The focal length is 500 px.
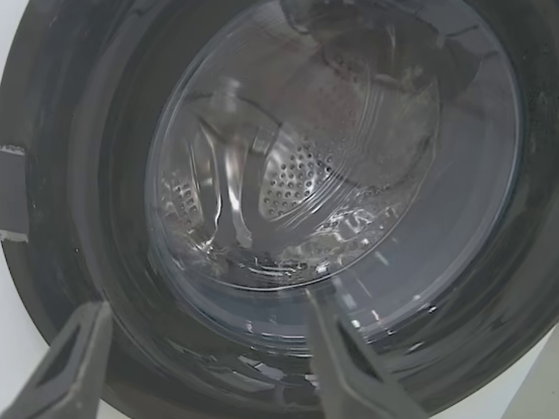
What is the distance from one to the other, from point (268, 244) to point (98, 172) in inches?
6.74

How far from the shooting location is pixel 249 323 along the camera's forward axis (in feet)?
1.394

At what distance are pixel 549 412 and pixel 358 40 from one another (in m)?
0.828

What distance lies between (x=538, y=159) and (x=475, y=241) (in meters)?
0.082

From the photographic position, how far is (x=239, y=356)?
1.363 feet

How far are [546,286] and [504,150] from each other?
0.403 feet

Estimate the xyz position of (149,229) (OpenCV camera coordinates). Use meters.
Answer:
(-0.097, 0.015, 0.357)

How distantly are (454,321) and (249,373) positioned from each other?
0.187m

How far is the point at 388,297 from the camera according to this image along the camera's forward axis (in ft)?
1.515

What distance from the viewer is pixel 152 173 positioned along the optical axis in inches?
13.50

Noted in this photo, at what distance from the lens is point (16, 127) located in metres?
0.275

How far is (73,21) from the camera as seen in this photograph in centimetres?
27.0

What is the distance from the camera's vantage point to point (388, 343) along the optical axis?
45.3cm

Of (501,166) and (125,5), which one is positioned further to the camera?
(501,166)

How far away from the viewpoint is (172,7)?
0.292 m

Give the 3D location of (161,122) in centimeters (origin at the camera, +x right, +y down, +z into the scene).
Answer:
(-8.0, -5.8, 32.8)

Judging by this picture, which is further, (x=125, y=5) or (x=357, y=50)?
(x=357, y=50)

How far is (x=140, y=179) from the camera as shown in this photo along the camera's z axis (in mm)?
336

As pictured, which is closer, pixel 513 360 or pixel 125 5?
pixel 125 5

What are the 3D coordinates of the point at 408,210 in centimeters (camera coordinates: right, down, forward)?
(11.4, 0.2, 46.3)

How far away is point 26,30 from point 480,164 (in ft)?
1.165
